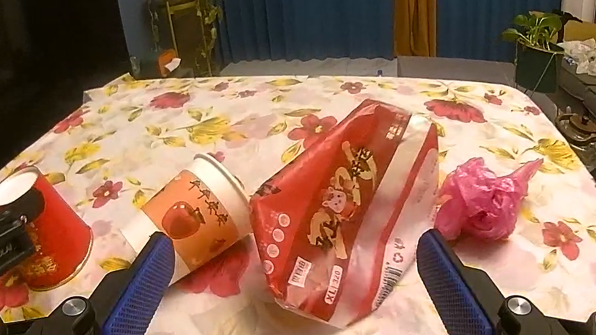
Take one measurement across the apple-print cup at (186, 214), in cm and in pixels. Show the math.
Actual size ~ 5.8 cm
Endpoints: (161, 188), (221, 252)
Size in the image = sqrt((221 - 161)**2 + (252 - 188)**2) = 88 px
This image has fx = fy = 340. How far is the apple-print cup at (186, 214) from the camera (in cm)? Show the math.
Depth = focal length * actual size / size in the image = 340 * 5.8 / 88 = 22.4 cm
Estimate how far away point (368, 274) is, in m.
0.193
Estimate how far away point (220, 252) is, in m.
0.224
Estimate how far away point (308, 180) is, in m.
0.202
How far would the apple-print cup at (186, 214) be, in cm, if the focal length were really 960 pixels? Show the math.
Depth = focal length * actual size / size in the image = 960 * 5.8 / 88 = 63.3 cm
